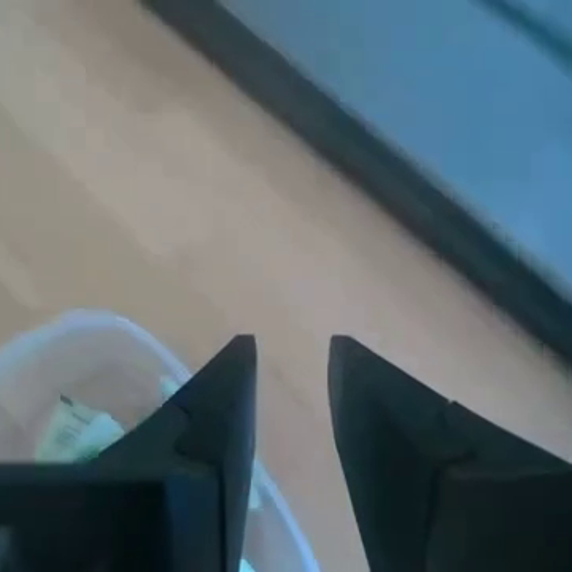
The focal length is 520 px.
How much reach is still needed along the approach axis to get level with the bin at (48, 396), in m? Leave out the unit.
0.095
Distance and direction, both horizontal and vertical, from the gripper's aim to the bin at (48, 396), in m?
0.092 left, then 0.067 down
